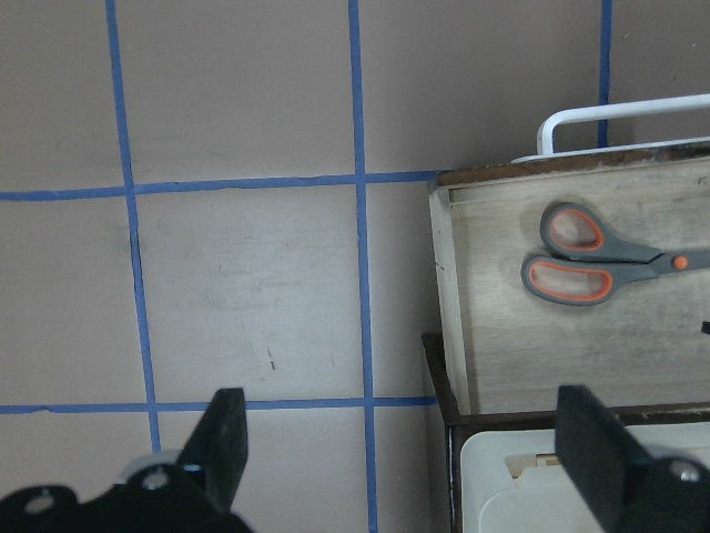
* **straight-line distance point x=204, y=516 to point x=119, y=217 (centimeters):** 51.5
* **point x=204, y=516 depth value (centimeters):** 8.1
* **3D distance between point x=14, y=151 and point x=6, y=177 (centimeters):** 2.8
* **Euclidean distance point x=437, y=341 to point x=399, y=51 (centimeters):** 28.7
